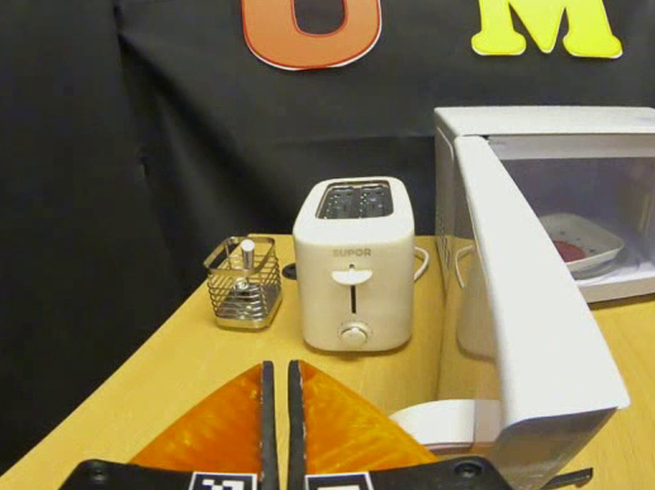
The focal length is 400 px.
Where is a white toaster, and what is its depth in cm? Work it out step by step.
Position in the image: (355, 220)
Edge pixels: (296, 267), (414, 262)
Apparent span = √((414 - 296)² + (267 - 262)²) = 118 px
Actual span ≈ 11.3 cm
Distance from the camera = focal length · actual span / apparent span = 400 · 11.3 / 118 = 38.3 cm
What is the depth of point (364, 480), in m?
0.065
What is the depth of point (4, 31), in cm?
51.7
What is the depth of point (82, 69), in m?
0.651
